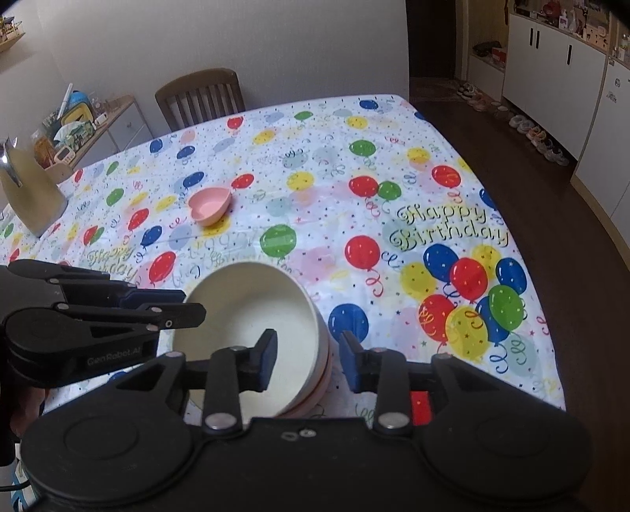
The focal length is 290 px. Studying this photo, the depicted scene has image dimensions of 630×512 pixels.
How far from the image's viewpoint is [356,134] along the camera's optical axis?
0.483 meters

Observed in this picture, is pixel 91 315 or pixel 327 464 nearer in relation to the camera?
pixel 327 464

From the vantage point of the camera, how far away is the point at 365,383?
0.300ft

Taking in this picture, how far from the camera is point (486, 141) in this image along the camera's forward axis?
1.646 meters

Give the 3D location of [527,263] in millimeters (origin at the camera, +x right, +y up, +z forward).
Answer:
(990, 20, 1062)

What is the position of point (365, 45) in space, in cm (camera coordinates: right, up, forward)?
(24.5, 96.7, 98.6)

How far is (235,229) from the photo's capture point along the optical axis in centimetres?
38.2

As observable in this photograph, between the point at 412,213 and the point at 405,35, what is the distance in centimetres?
115.7

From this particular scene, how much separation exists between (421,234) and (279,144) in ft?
1.027

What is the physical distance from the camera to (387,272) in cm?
30.5

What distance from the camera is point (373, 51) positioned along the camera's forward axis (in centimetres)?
101.0

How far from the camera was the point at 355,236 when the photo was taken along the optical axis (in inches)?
13.43

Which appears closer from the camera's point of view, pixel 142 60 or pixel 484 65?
pixel 142 60

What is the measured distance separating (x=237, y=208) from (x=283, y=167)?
10.8cm

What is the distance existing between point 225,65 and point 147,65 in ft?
1.228

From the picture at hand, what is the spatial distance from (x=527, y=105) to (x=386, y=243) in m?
2.332

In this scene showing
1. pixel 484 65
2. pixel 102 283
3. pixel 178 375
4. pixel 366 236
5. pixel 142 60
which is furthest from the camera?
pixel 484 65

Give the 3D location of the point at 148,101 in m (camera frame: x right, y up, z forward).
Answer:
(-0.771, 0.800, 1.083)

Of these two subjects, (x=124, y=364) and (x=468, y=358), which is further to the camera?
(x=468, y=358)

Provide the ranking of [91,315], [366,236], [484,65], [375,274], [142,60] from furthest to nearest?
[484,65] > [142,60] > [366,236] > [375,274] > [91,315]

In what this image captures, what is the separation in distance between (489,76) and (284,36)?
2072mm

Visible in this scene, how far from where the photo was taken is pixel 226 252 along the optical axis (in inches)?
14.15

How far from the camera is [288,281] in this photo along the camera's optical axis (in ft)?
0.596
